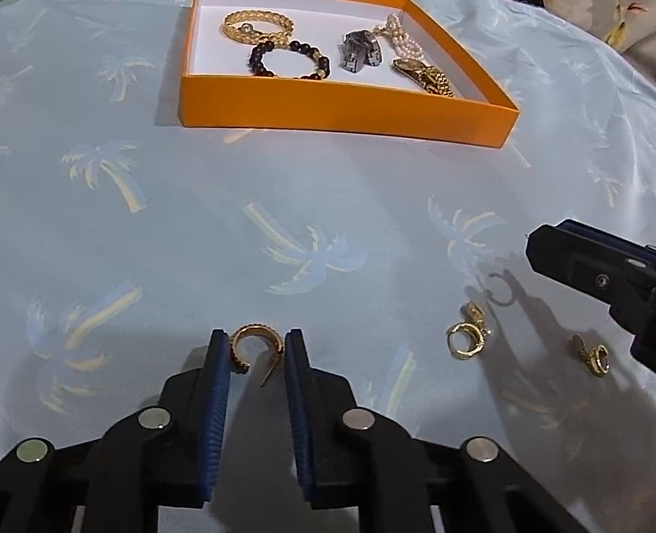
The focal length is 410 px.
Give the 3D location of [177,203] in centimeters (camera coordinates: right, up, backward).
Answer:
(-6.3, 2.6, -16.1)

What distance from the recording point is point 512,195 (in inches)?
8.78

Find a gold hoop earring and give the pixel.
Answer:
(253, 343)

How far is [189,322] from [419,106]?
168mm

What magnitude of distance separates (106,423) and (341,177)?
148 millimetres

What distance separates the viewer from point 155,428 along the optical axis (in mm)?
70

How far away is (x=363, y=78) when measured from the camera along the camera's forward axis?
0.880 ft

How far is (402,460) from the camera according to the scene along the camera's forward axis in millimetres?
68

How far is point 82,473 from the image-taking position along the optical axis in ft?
0.191

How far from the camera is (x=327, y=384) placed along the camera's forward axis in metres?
0.094

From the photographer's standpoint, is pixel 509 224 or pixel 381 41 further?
pixel 381 41

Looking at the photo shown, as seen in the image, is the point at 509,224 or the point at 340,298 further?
the point at 509,224

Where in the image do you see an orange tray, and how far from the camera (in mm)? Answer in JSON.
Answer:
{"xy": [342, 117], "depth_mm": 209}

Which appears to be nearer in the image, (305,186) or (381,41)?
(305,186)

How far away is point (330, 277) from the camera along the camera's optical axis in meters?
0.157

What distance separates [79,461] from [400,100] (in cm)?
21.4

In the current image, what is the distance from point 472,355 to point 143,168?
16.3cm

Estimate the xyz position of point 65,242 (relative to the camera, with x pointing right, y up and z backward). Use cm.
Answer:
(-10.2, 0.8, -13.6)

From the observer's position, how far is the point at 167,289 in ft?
0.447
